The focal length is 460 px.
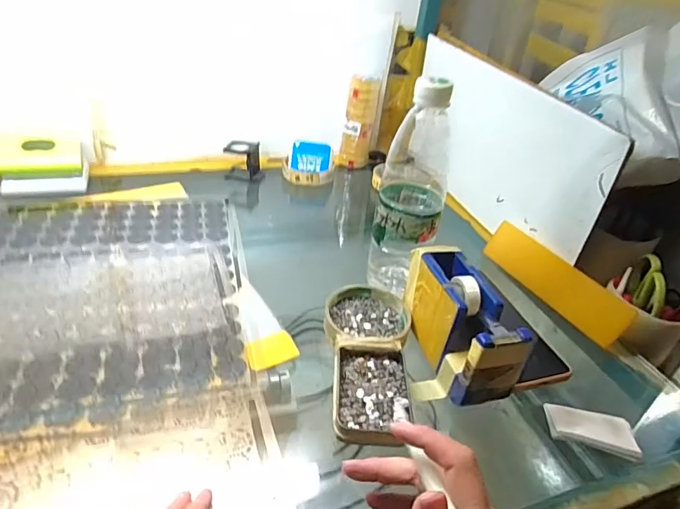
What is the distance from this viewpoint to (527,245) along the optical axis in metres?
0.561

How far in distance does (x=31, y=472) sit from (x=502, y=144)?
1.972ft

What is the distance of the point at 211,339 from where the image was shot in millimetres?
427

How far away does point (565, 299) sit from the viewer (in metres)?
0.516

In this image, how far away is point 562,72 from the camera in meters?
0.627

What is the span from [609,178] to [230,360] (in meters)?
0.409

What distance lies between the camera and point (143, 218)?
0.588m

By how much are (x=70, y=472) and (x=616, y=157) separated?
0.531 meters

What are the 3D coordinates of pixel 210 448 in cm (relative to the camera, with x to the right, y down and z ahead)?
(-9.4, 14.1, 33.6)

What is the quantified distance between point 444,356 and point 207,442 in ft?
0.669

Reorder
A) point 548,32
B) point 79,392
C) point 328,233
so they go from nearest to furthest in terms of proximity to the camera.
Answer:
point 79,392 → point 548,32 → point 328,233

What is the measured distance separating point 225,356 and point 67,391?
4.84 inches

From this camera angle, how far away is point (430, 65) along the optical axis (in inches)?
30.35

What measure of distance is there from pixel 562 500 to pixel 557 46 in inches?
25.82

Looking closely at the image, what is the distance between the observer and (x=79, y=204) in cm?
59.8

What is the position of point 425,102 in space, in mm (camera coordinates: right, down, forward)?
(74, -132, 399)

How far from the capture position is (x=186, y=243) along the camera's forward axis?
0.552 meters

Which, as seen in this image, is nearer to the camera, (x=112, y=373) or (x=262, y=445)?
(x=262, y=445)

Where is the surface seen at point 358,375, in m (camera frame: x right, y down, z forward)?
(0.016, 0.104, 0.399)

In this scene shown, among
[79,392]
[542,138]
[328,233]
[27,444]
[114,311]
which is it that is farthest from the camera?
[328,233]

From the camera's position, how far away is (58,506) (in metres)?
0.293

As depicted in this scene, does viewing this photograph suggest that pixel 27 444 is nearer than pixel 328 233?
Yes

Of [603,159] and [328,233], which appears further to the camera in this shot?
[328,233]
